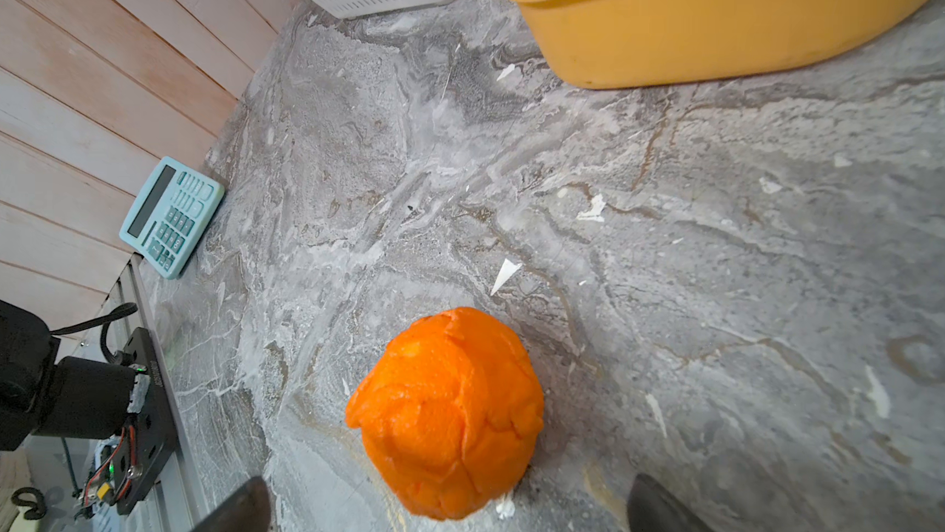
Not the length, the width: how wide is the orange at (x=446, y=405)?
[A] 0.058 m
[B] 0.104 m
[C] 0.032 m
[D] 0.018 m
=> [A] 0.058 m
